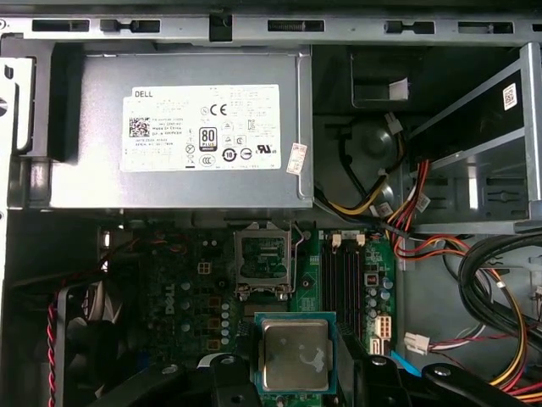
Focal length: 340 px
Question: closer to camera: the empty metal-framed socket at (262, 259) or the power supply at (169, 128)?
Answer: power supply

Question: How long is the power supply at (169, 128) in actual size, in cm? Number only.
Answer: 11.5

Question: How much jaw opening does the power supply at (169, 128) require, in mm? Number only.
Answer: 78

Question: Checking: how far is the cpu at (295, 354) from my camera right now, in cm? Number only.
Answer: 15.2

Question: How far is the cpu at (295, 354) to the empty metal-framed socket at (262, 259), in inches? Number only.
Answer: 5.8

